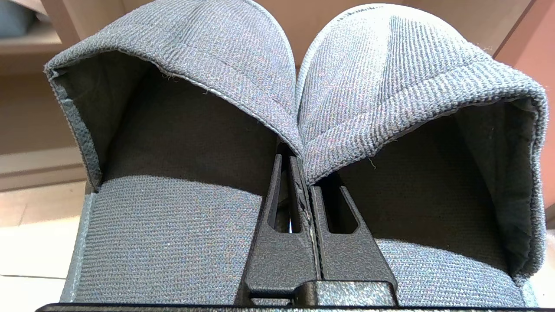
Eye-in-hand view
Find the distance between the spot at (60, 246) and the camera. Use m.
0.706 m, roughly.

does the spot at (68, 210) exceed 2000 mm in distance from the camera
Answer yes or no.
No.

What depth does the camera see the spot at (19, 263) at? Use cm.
Around 67.2 cm.

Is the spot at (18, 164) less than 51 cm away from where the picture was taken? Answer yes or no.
No.

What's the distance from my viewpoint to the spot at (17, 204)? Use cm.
77.1 cm.

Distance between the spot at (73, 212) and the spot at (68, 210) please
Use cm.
~1.4 cm

